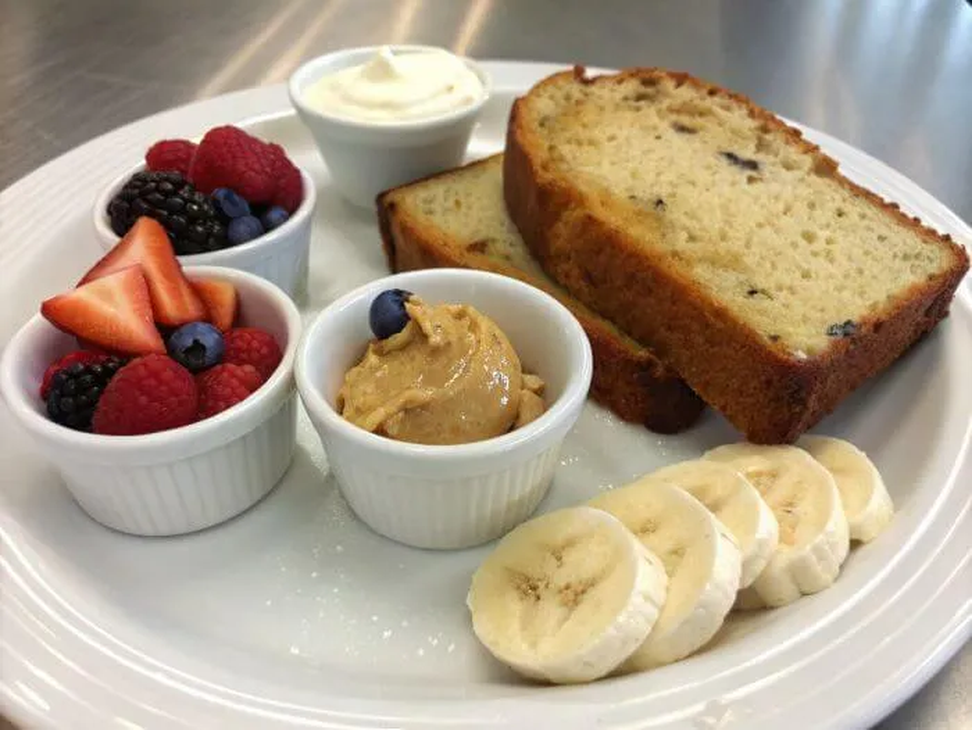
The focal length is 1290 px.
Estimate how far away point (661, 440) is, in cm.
31.3
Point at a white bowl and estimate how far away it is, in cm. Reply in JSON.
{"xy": [447, 472], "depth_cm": 26.7}
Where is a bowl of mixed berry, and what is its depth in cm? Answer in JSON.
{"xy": [220, 206], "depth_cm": 32.8}
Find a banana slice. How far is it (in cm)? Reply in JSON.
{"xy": [567, 596], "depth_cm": 25.5}
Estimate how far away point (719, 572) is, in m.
0.248
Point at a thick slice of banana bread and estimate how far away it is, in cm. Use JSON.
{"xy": [721, 243], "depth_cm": 32.0}
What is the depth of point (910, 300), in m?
0.305
